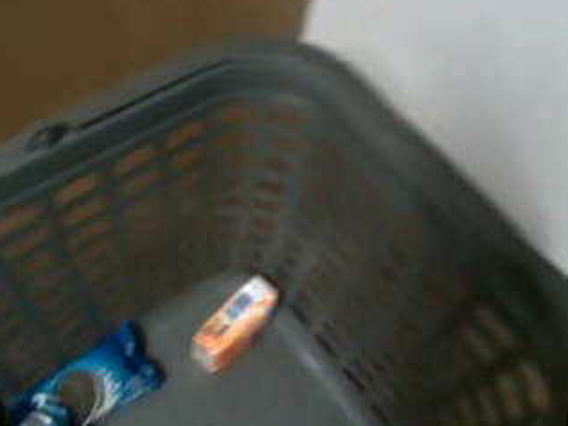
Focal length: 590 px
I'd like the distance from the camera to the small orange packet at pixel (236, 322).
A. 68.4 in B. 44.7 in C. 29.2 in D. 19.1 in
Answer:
D. 19.1 in
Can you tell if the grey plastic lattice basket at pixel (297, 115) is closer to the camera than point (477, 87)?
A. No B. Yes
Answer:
B. Yes
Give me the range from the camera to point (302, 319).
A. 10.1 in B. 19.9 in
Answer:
B. 19.9 in
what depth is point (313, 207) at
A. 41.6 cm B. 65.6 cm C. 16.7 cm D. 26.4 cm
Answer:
A. 41.6 cm
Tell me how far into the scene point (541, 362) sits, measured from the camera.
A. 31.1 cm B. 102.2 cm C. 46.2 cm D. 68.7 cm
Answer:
A. 31.1 cm
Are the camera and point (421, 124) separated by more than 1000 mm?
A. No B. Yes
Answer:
A. No
